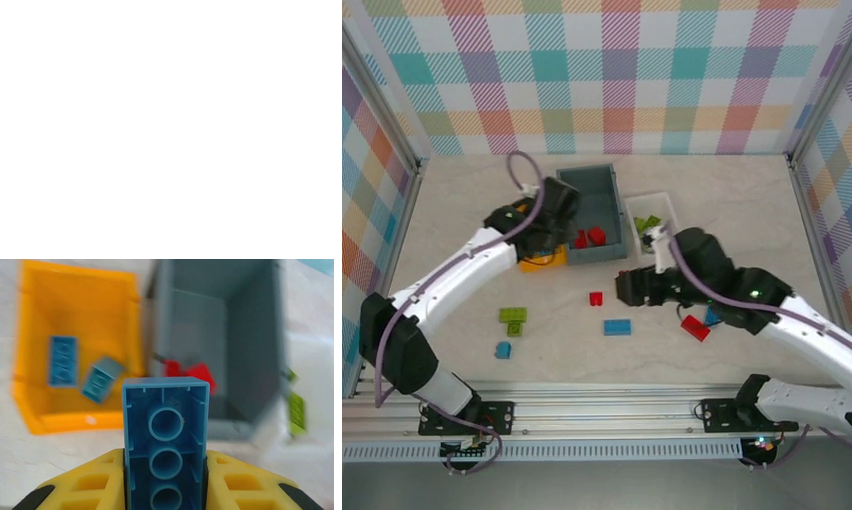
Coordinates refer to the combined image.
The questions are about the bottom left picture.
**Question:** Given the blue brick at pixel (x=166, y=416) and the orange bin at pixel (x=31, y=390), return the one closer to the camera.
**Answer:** the blue brick

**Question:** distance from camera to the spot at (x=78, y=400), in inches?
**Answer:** ~10.5 inches

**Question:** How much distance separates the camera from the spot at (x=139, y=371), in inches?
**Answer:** ~8.6 inches

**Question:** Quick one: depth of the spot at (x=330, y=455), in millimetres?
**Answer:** ~363 millimetres

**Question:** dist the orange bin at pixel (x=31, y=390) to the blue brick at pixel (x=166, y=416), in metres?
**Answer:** ~0.180 metres

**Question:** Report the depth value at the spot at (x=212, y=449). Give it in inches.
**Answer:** ~12.1 inches

